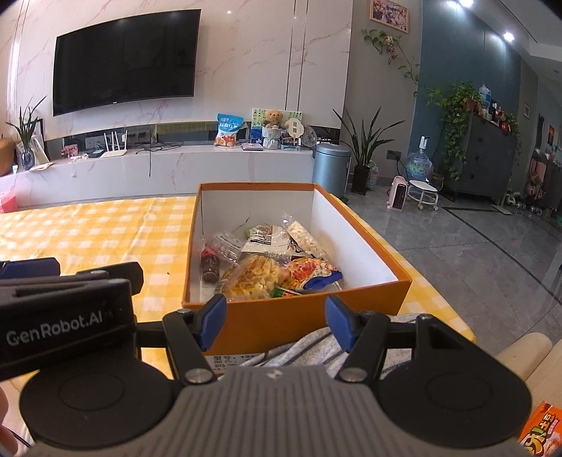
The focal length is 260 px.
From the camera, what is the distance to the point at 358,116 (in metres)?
1.98

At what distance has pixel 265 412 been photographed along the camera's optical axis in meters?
0.05

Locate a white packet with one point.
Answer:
(267, 235)

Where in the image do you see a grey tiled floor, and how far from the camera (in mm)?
[457,246], 1424 mm

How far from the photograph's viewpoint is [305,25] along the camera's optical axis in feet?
4.97

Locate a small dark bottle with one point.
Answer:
(210, 267)

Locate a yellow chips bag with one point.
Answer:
(253,277)

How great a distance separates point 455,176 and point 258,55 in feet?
7.05

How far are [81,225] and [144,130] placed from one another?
1504 millimetres

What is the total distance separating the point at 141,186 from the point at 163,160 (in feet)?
0.80

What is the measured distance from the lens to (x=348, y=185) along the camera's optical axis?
2175 millimetres

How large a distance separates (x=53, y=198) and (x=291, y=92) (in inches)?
78.87

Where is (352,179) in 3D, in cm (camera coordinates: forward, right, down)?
(214.0, 64.3, -48.0)

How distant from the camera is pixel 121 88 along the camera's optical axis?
1397 millimetres

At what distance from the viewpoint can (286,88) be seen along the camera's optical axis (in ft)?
5.75

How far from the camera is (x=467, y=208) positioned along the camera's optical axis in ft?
7.03

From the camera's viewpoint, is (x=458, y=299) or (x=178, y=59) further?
(x=178, y=59)

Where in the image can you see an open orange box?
(294, 316)

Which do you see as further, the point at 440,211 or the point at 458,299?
the point at 440,211

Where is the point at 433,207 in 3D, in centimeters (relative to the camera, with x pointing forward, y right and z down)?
(195.3, 134.5, -24.9)

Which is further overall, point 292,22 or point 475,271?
point 292,22

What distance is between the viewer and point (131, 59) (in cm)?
130.9
